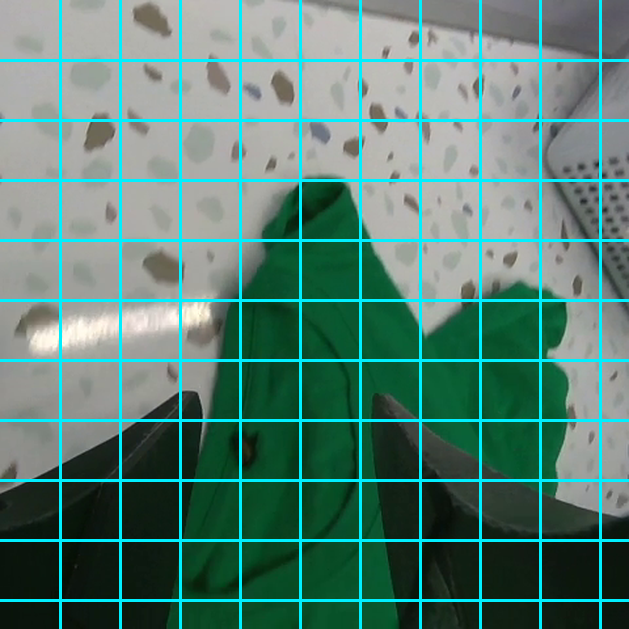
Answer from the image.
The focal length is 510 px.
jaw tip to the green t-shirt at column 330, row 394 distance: 134 millimeters
